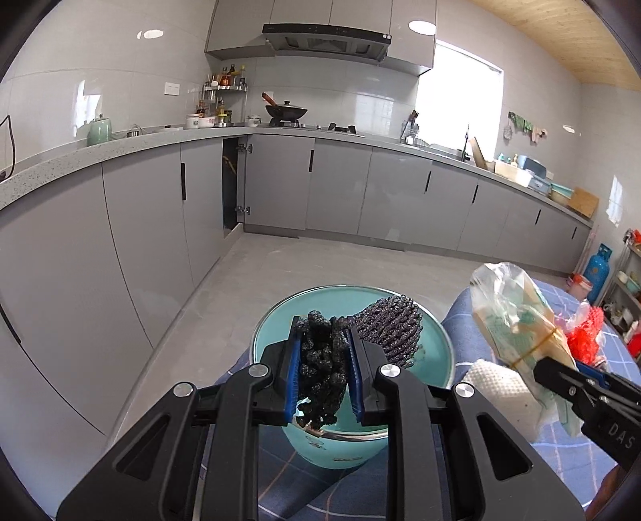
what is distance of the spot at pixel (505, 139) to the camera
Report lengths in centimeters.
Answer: Roughly 176.0 cm from the viewpoint.
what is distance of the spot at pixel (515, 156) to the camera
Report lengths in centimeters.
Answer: Roughly 174.3 cm from the viewpoint.
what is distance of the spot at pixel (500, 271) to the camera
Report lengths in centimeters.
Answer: Roughly 14.5 cm from the viewpoint.
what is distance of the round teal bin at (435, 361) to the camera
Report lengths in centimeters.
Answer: Roughly 25.5 cm from the viewpoint.
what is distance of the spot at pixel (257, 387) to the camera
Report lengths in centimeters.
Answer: Roughly 7.0 cm from the viewpoint.
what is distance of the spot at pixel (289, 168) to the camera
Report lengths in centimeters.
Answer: Roughly 154.7 cm from the viewpoint.
